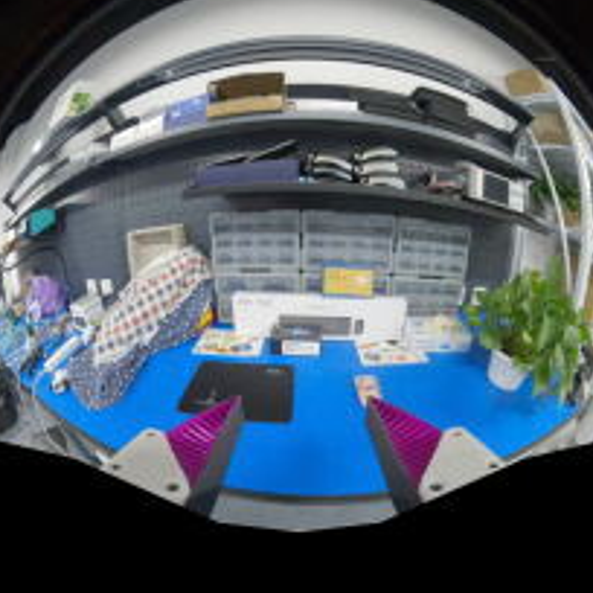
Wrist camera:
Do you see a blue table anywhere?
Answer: Yes
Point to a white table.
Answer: Can't see any white table
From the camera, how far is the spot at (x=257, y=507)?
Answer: Approx. 91.5 cm
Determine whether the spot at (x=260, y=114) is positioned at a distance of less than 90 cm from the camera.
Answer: Yes
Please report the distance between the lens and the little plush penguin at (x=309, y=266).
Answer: Little plush penguin not visible
